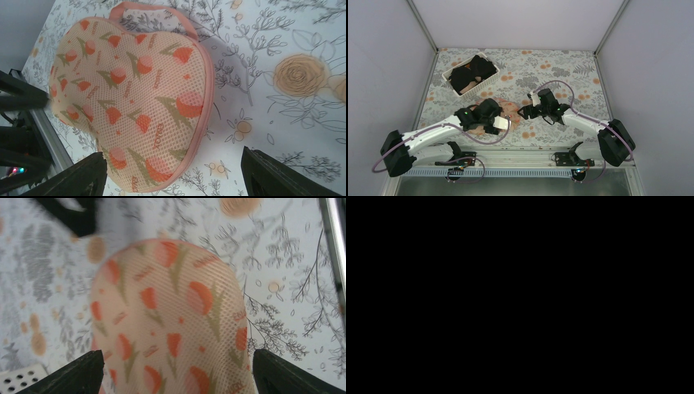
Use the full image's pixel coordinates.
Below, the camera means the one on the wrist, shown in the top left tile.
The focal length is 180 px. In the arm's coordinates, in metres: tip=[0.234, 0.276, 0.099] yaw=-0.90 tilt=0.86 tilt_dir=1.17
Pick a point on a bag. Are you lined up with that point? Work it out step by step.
Bag: pixel (134, 94)
Where the gripper would land if lowered straight down: (224, 157)
Offset right in the image ≈ -0.079 m
Offset up in the image ≈ 0.066 m
Image right, in the arm's axes = (cos(yaw), sin(yaw)) = (cos(-0.90), sin(-0.90)) = (0.622, -0.783)
Image up, in the arm's axes = (-sin(yaw), cos(yaw)) = (0.783, 0.622)
Move = offset right · image right + offset up · image up = -0.079 · (0.622, -0.783) + 0.066 · (0.783, 0.622) = (0.003, 0.103) m
New position = tip + move = (0.234, 0.276) + (0.003, 0.103) = (0.237, 0.379) m
Length of the move = √(0.003² + 0.103²) = 0.103 m
Lined up (within 0.02 m)? 0.103 ≥ 0.02, so no
